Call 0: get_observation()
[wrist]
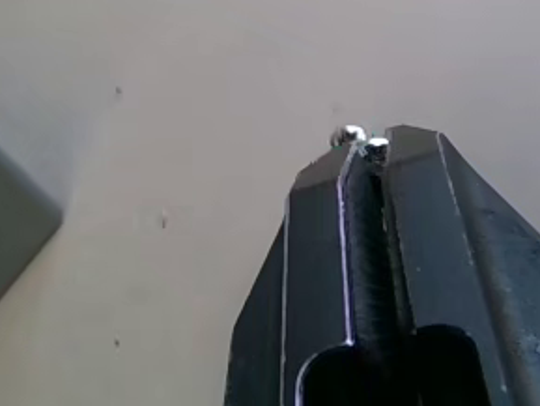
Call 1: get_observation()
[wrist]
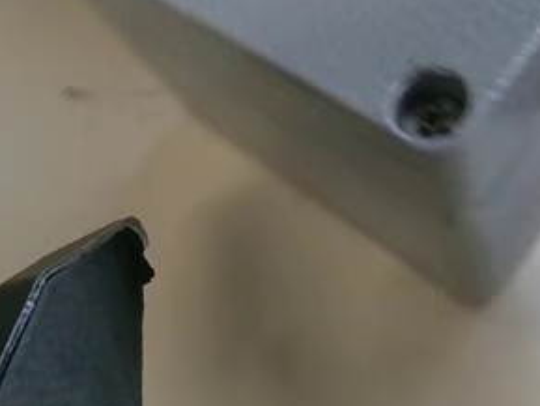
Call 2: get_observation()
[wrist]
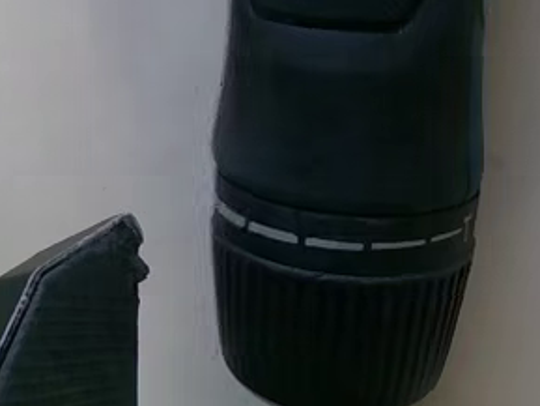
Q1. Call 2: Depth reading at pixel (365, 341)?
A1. 112 millimeters.

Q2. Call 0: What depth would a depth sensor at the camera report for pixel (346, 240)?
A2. 74 millimeters.

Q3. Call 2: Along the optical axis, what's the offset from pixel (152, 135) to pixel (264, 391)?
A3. -41 millimeters.

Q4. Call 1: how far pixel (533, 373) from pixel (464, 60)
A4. 67 millimeters.

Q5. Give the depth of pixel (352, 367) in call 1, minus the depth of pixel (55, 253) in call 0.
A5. -32 millimeters.

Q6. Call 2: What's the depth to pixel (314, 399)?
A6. 115 millimeters.

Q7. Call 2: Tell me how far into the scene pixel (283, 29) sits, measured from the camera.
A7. 99 millimeters.

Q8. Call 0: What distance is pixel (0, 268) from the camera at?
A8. 155 millimeters.

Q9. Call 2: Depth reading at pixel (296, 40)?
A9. 98 millimeters.

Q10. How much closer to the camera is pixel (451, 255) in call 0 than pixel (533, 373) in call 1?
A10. 53 millimeters.

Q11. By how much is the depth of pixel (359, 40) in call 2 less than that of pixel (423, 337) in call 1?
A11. 30 millimeters.

